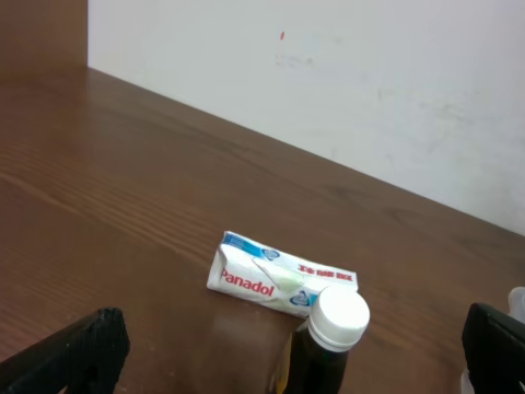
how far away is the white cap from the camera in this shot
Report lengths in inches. 7.2
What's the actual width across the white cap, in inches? 1.1
